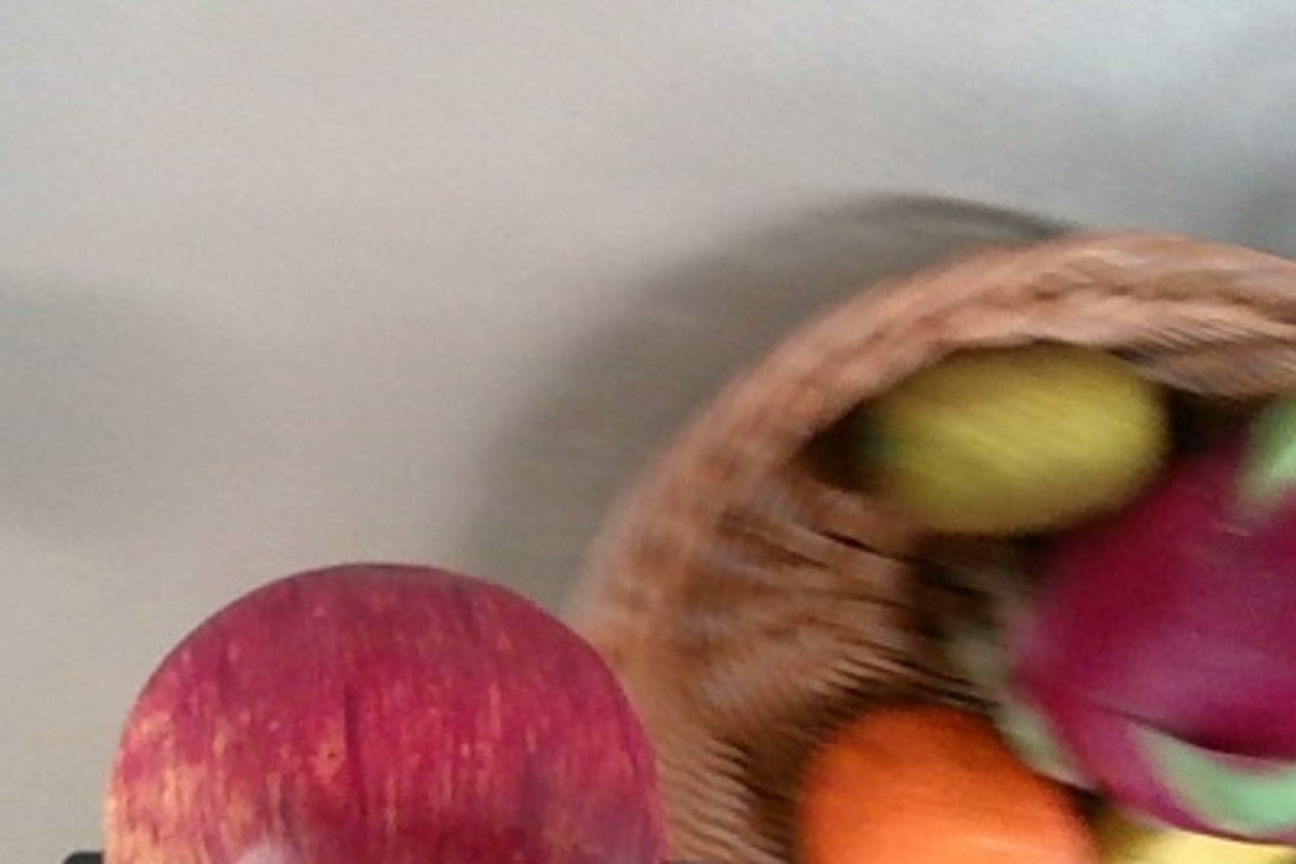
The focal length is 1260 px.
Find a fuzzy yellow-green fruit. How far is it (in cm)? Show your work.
Pixel: (1041, 436)
Opposite edges: (869, 456), (1166, 424)
Size in pixels = sqrt((1166 - 869)^2 + (456 - 424)^2) = 299 px
True size ≈ 6.9 cm
Depth = focal length * true size / size in pixels = 1260 * 6.9 / 299 = 29.1 cm
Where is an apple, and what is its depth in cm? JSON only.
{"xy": [384, 852], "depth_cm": 12.8}
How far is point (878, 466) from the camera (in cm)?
31.0
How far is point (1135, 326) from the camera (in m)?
0.290
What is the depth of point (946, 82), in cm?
32.5
